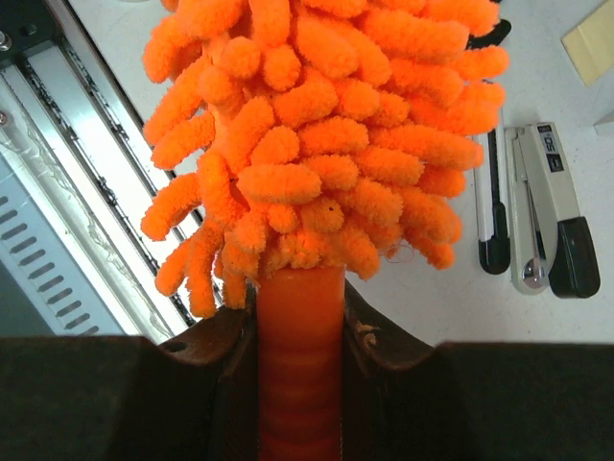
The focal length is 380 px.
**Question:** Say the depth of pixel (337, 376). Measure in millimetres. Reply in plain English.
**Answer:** 98mm.

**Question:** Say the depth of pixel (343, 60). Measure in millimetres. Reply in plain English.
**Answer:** 70mm.

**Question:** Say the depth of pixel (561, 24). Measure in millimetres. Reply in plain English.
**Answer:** 339mm.

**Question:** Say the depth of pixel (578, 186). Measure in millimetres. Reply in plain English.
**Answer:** 357mm.

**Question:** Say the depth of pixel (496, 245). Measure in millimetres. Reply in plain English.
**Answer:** 328mm.

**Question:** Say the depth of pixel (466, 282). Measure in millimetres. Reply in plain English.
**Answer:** 340mm.

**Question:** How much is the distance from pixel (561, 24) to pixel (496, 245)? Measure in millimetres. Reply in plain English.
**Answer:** Best guess: 209mm.

